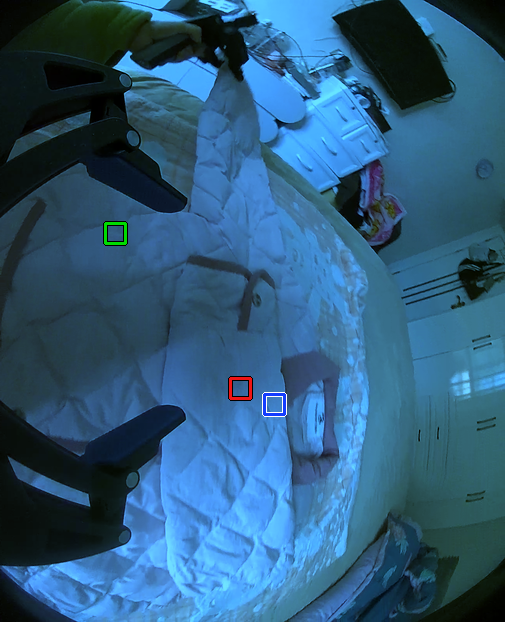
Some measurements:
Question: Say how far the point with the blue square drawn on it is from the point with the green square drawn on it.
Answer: 26.7 cm

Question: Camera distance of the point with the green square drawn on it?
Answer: 21.2 cm

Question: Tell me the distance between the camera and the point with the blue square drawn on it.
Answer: 27.5 cm

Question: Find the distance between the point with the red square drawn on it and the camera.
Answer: 24.4 cm

